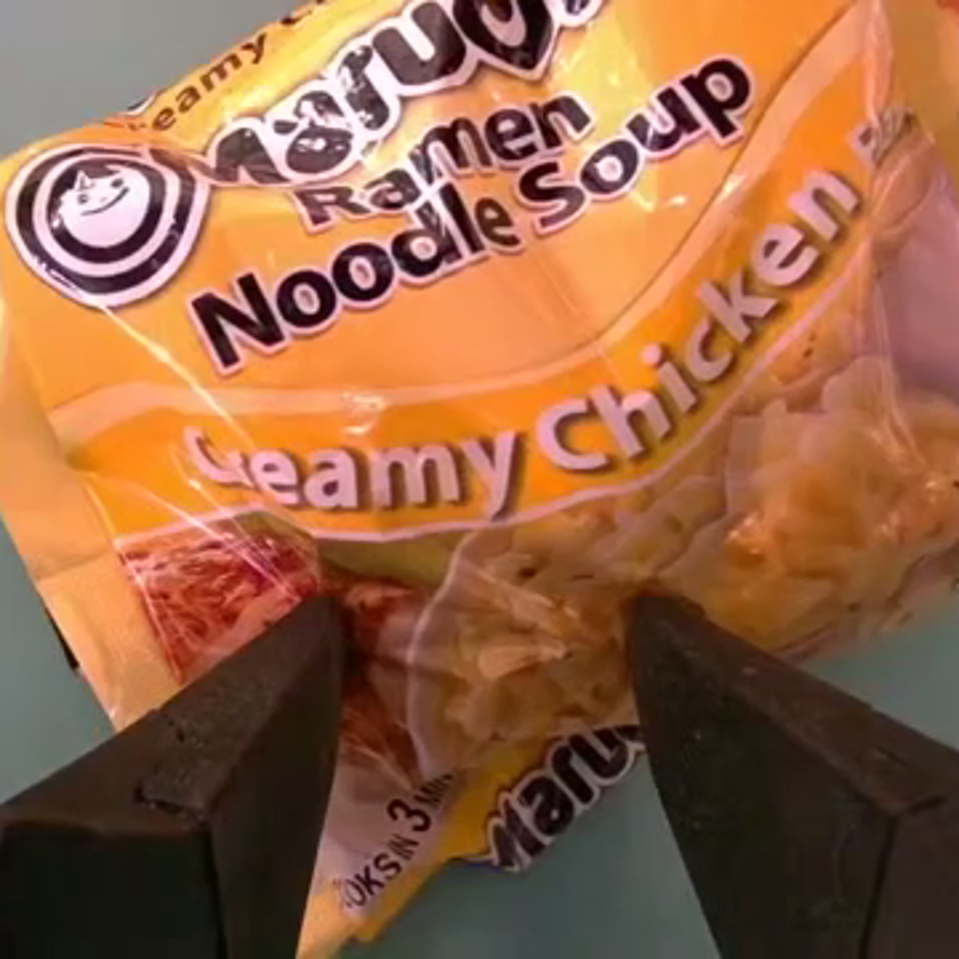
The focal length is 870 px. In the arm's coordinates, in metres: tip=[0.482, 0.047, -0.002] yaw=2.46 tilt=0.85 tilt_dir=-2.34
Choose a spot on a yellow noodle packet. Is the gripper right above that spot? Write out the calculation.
Yellow noodle packet: at (536, 400)
Where the gripper would land: (489, 638)
Error right in the picture ~ 0.000 m
Error up in the picture ~ 0.014 m
Picture right, in the arm's axes = (cos(yaw), sin(yaw)) = (cos(2.46), sin(2.46)) = (-0.777, 0.630)
Picture up, in the arm's axes = (-sin(yaw), cos(yaw)) = (-0.630, -0.777)
Move = error right * picture right + error up * picture up = 0.000 * (-0.777, 0.630) + 0.014 * (-0.630, -0.777) = (-0.009, -0.011) m
Target = tip + move = (0.482, 0.047) + (-0.009, -0.011) = (0.473, 0.036) m
Length of the move = sqrt((-0.009)**2 + (-0.011)**2) = 0.014 m
Lined up (within 0.02 m)? 0.014 < 0.02, so yes
